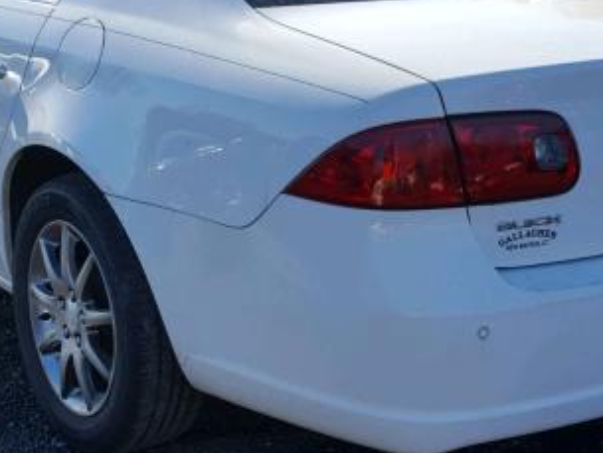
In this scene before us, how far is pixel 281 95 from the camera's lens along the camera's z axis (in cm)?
262

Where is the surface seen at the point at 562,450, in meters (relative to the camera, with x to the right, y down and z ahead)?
(0.70, 0.60, 3.39)

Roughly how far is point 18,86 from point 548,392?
5.27ft

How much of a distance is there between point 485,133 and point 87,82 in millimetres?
1070

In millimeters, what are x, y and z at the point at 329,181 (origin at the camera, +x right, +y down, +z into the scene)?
(55, -91, 2510)

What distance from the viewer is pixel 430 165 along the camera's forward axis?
2475 millimetres

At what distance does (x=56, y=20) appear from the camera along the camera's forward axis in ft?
10.7

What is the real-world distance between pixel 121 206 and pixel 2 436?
35.4 inches

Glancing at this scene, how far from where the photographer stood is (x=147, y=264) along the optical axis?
9.57 ft

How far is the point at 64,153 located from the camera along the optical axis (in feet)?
10.2

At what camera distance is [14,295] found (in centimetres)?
355

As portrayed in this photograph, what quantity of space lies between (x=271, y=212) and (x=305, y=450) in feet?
3.37

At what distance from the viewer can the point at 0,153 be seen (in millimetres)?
3430

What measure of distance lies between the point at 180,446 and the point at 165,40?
113 cm

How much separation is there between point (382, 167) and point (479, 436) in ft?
1.94

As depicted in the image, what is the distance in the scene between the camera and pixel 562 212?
8.52 ft

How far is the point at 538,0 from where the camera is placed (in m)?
3.16

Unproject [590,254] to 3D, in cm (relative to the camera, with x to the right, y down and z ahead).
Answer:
(61, 6, 265)
